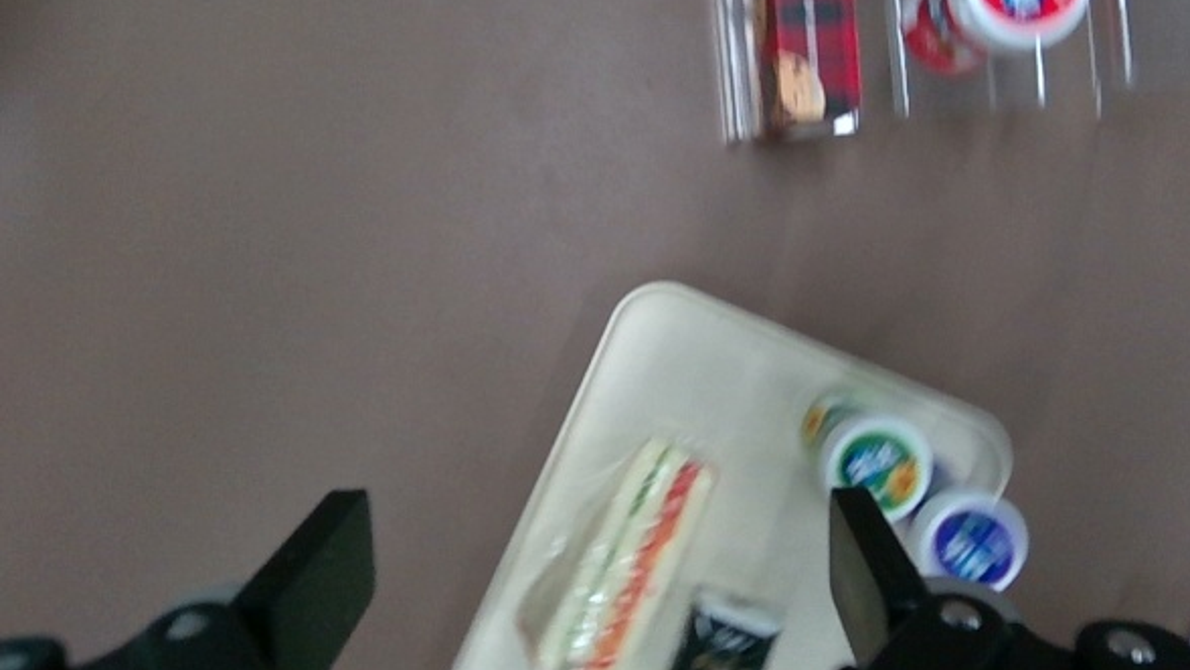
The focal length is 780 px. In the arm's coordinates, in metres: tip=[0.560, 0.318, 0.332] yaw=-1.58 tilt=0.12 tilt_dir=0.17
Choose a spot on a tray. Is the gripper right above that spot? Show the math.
Tray: pixel (608, 391)
Spot straight below the gripper: (655, 306)
Offset right in the image ≈ -0.031 m
Offset up in the image ≈ -0.052 m
Image right, in the arm's axes = (cos(yaw), sin(yaw)) = (cos(-1.58), sin(-1.58)) = (-0.009, -1.000)
Image up, in the arm's axes = (-sin(yaw), cos(yaw)) = (1.000, -0.009)
Move = offset right · image right + offset up · image up = -0.031 · (-0.009, -1.000) + (-0.052) · (1.000, -0.009) = (-0.052, 0.031) m
Goal = tip + move = (0.560, 0.318) + (-0.052, 0.031) = (0.508, 0.349) m
Distance to move = √((-0.052)² + 0.031²) = 0.061 m
Lined up (within 0.02 m)? 0.061 ≥ 0.02, so no
